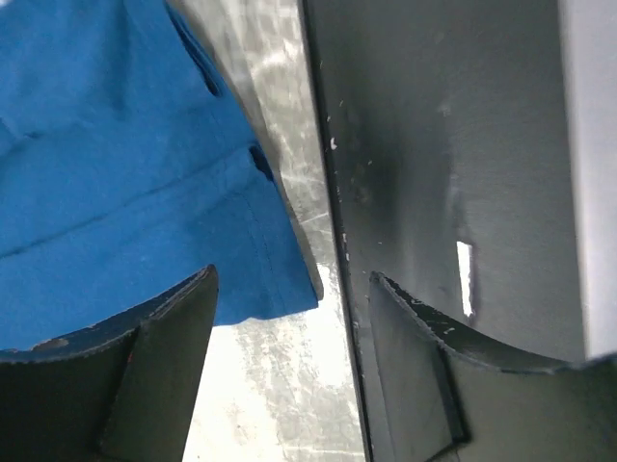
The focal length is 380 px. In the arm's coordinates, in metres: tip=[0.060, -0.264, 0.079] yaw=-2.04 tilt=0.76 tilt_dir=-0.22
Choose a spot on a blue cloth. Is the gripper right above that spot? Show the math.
Blue cloth: at (136, 177)
Where the gripper would land: (325, 247)
Gap right in the picture ≈ -0.121 m
Gap up in the picture ≈ 0.039 m
Picture right, in the arm's axes = (cos(yaw), sin(yaw)) = (cos(-2.04), sin(-2.04)) = (-0.452, -0.892)
Picture up, in the arm's axes = (-sin(yaw), cos(yaw)) = (0.892, -0.452)
Move = gap right * picture right + gap up * picture up = -0.121 * (-0.452, -0.892) + 0.039 * (0.892, -0.452) = (0.089, 0.090) m
Goal = tip + move = (0.060, -0.264) + (0.089, 0.090) = (0.149, -0.174) m
Length of the move = sqrt(0.089^2 + 0.090^2) = 0.127 m
Lined up (within 0.02 m)? 0.127 >= 0.02, so no
